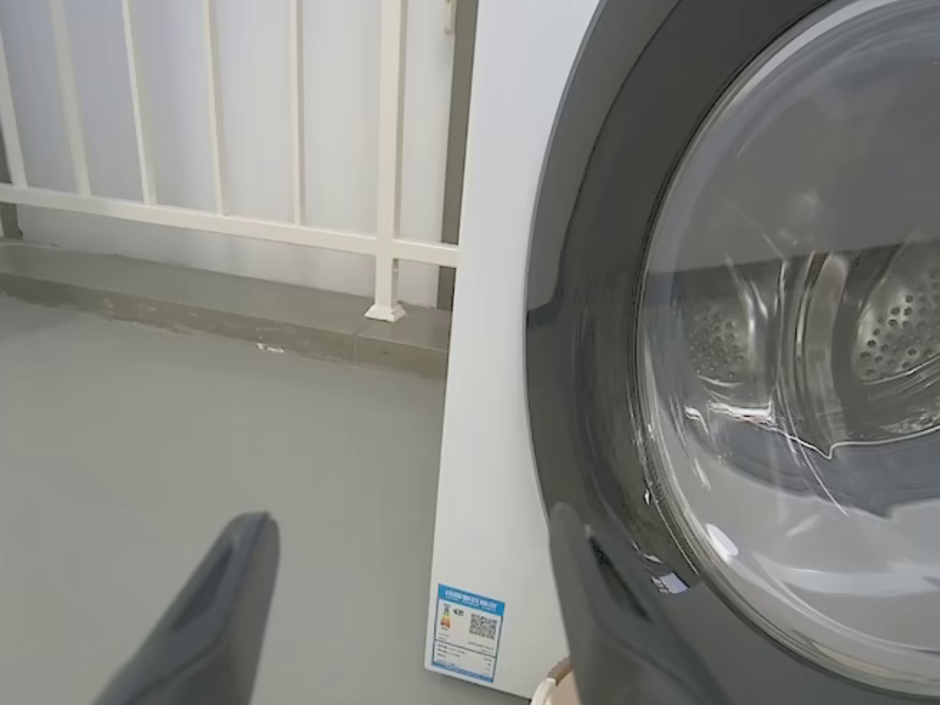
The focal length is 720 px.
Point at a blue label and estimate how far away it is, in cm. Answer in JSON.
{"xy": [469, 632], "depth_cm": 65.0}
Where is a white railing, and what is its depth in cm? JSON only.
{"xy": [390, 135], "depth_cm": 118.2}
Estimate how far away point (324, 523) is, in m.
0.93
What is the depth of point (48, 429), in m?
1.11
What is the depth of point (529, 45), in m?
0.43
